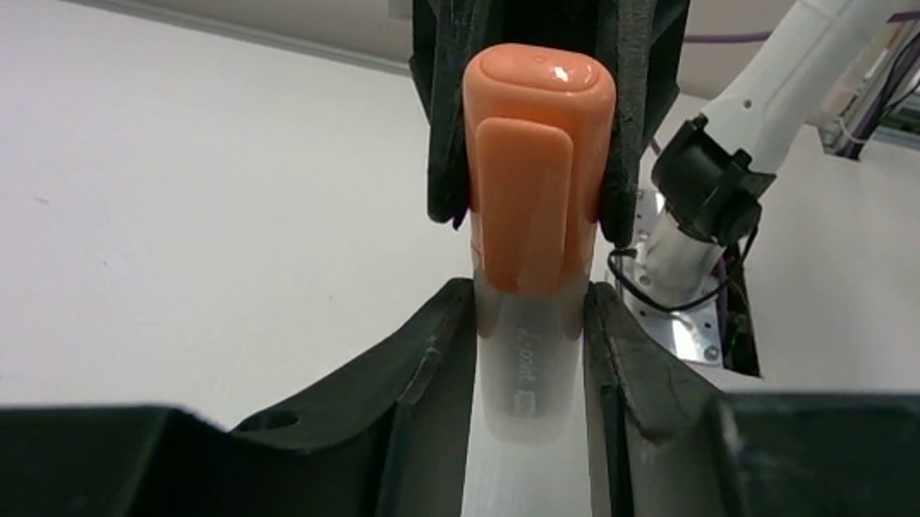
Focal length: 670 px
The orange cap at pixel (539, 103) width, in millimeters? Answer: 22 mm
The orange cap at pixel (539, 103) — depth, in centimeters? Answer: 9.8 cm
